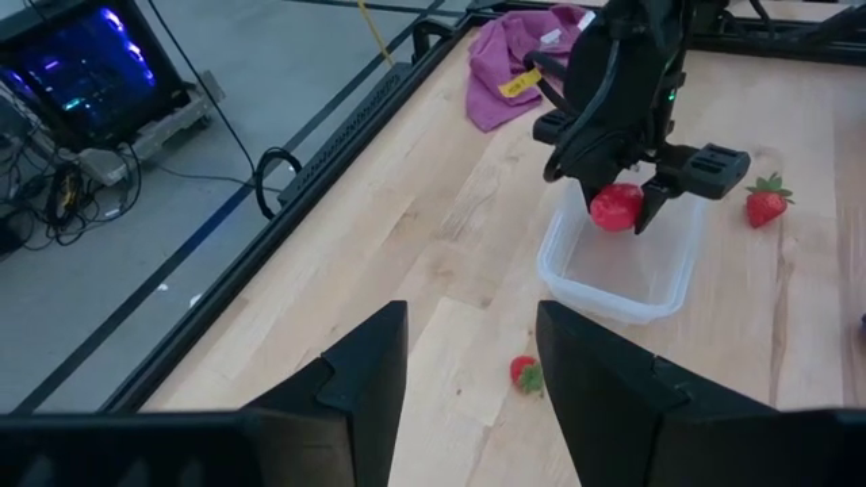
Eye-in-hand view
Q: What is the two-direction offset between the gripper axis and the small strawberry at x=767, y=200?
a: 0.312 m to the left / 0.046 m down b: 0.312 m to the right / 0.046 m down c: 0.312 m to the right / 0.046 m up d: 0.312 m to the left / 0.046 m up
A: b
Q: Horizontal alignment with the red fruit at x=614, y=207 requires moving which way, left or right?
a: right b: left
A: a
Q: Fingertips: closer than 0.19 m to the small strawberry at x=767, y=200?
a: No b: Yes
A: a
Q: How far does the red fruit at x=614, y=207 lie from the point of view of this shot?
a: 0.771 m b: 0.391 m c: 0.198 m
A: b
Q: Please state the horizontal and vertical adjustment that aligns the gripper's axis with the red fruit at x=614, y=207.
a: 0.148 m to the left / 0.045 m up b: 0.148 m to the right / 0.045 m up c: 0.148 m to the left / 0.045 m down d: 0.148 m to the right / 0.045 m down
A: d
